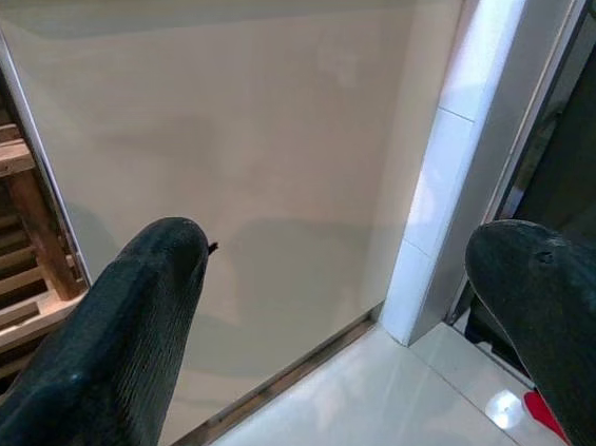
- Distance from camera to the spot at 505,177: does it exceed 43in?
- no
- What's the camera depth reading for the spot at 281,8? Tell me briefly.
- Maybe 15.2in.
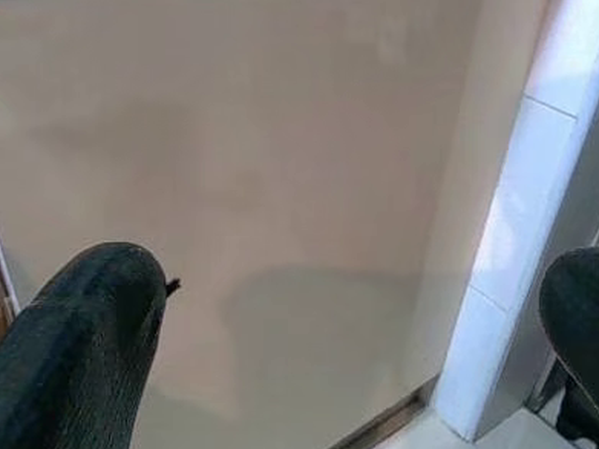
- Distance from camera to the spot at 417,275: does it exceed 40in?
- no
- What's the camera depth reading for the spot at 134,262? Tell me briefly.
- Maybe 3.7in.
